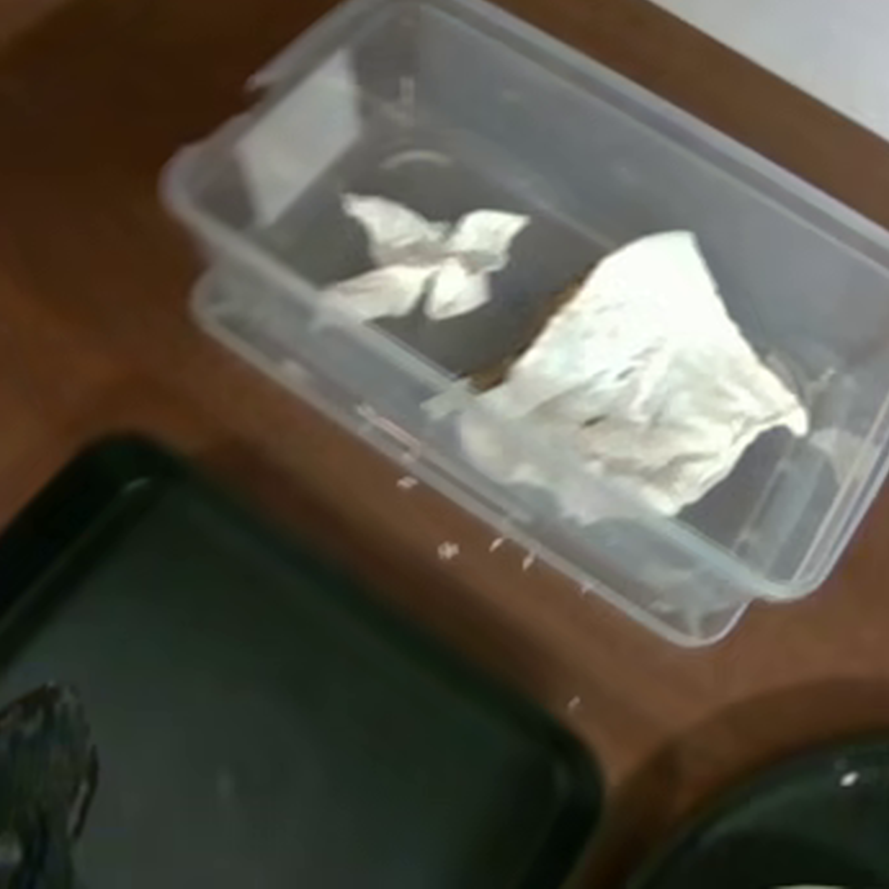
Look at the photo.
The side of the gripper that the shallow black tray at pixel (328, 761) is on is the left.
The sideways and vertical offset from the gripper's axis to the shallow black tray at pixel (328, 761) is 7.7 centimetres to the left and 21.9 centimetres down.
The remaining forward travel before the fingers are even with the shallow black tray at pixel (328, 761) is 19.2 centimetres.
